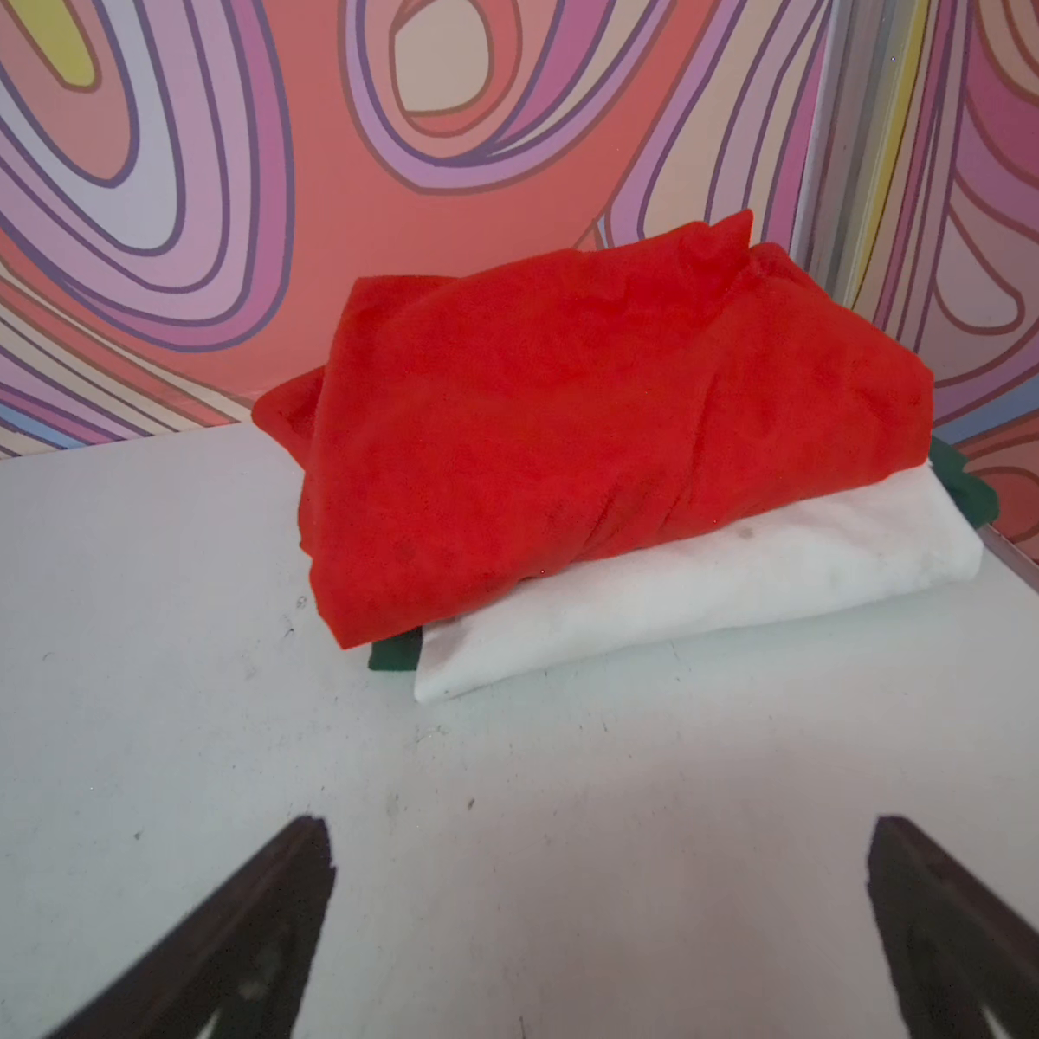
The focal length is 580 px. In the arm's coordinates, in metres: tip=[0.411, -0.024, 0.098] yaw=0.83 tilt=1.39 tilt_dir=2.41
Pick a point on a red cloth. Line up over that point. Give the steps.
Red cloth: at (545, 413)
Spot straight below the gripper: (605, 1027)
Gap right in the picture: about -0.016 m
Gap up in the picture: about 0.154 m
Picture right, in the arm's axes = (cos(yaw), sin(yaw)) = (cos(0.83), sin(0.83)) = (0.675, 0.738)
Picture up, in the arm's axes = (-sin(yaw), cos(yaw)) = (-0.738, 0.675)
Move = gap right * picture right + gap up * picture up = -0.016 * (0.675, 0.738) + 0.154 * (-0.738, 0.675) = (-0.124, 0.092) m
New position = tip + move = (0.411, -0.024) + (-0.124, 0.092) = (0.287, 0.068) m
Distance to move = sqrt((-0.124)^2 + 0.092^2) = 0.154 m
Already lined up (within 0.02 m)? 0.154 >= 0.02, so no
